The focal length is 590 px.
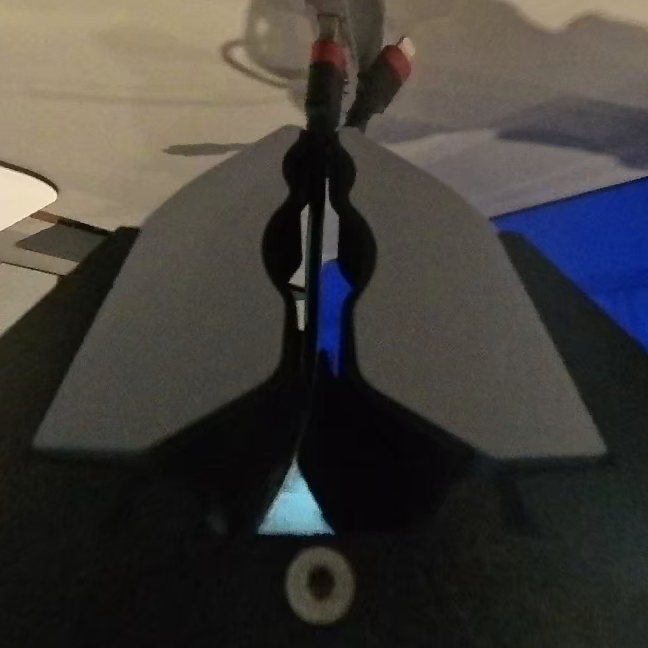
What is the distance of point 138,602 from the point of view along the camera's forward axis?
0.056 metres

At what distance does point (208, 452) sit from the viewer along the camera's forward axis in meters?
0.072

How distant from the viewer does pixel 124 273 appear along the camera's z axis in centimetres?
8.7

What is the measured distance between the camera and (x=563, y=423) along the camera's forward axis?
0.237 ft

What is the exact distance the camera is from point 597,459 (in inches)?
2.75
